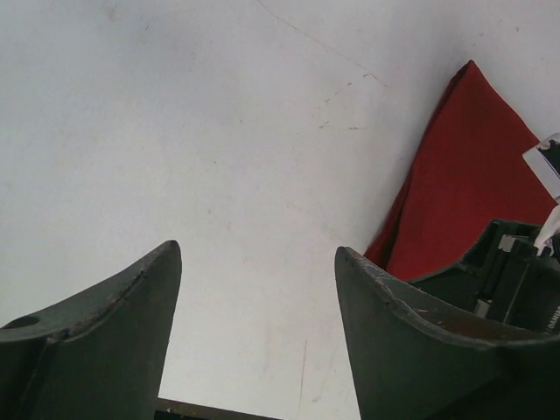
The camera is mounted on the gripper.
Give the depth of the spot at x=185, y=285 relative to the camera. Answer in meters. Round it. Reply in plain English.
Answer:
Looks like 0.28 m.
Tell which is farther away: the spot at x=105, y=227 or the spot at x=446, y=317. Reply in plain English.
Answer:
Looks like the spot at x=105, y=227.
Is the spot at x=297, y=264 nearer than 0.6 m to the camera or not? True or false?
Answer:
true
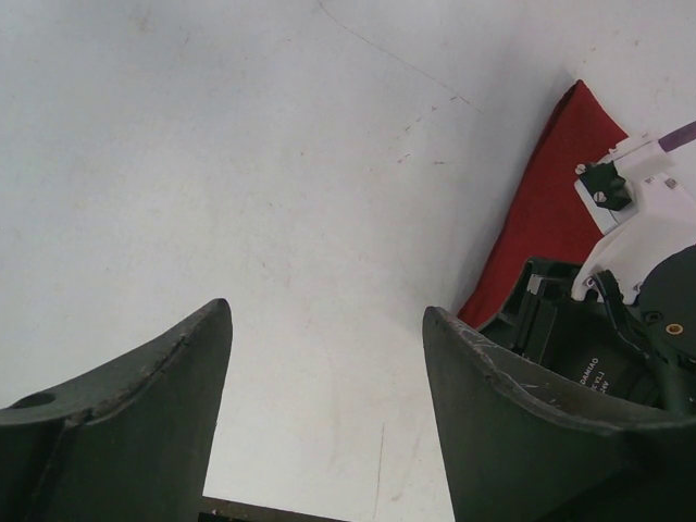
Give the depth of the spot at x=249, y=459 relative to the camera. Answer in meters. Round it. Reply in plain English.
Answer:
Looks like 0.29 m.
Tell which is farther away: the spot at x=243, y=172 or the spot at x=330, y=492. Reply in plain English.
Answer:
Looks like the spot at x=330, y=492.
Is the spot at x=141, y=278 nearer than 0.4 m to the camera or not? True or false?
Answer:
true
